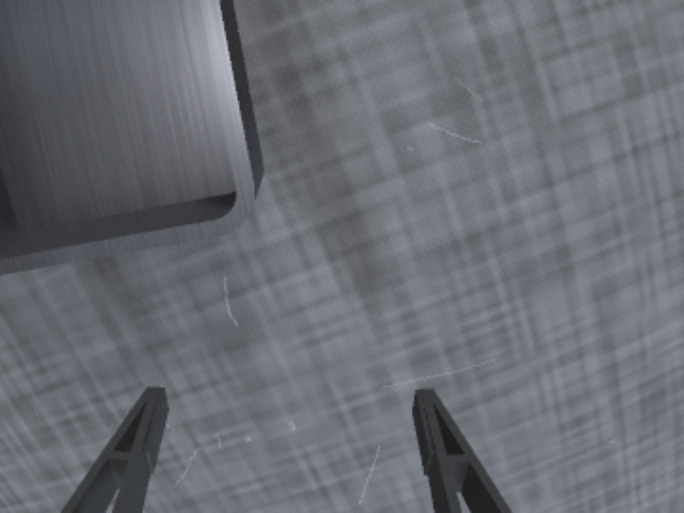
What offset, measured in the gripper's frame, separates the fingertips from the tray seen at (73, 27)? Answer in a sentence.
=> For the jaws to reach the tray seen at (73, 27), they need to travel 5.5 centimeters left, 9.3 centimeters up and 3.2 centimeters forward.
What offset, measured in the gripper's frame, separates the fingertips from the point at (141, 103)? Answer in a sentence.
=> For the jaws to reach the point at (141, 103), they need to travel 3.7 centimeters left, 7.2 centimeters up and 2.8 centimeters forward.
